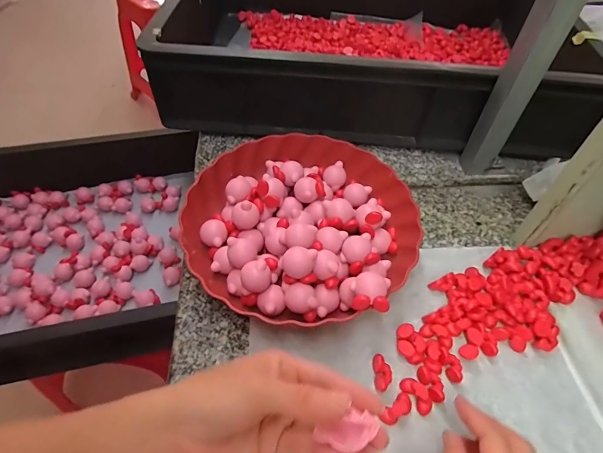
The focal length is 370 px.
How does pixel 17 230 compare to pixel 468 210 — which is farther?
pixel 17 230

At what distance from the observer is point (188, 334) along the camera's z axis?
1.166 ft

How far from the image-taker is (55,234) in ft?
2.269

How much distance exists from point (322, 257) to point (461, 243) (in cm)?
19.2

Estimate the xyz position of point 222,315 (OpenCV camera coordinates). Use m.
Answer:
(-0.079, 0.089, 0.370)

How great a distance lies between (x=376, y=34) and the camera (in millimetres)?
667

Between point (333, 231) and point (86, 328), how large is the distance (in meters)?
0.356

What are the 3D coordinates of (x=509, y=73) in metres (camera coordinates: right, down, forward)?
(0.225, -0.165, 0.401)

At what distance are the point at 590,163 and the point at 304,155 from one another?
288 millimetres

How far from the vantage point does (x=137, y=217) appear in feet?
2.429

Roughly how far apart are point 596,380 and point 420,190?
267 millimetres

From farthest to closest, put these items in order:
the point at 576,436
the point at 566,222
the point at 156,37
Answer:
the point at 156,37
the point at 566,222
the point at 576,436

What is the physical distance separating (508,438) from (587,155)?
0.790 ft

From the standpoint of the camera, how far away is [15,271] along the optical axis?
644 millimetres

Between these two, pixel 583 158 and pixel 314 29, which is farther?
pixel 314 29

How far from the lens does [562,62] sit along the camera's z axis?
0.523 metres

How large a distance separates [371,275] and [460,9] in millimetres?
786

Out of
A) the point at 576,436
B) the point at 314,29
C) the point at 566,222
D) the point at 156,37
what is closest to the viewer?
the point at 576,436

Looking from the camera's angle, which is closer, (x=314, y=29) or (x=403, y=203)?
(x=403, y=203)

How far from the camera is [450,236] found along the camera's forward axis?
0.444m

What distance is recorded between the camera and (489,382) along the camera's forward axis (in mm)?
340

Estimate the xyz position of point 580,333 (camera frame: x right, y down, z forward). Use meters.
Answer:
(0.271, 0.103, 0.359)

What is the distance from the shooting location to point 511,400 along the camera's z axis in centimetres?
33.1
